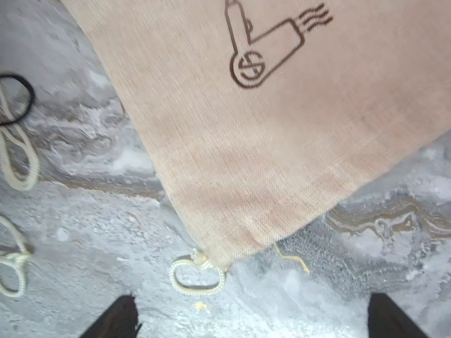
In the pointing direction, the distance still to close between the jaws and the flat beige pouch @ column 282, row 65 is 0.134 m.
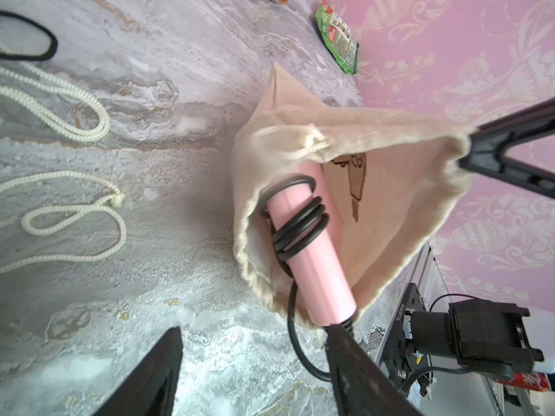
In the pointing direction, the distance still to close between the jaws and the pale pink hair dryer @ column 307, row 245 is 0.050 m.
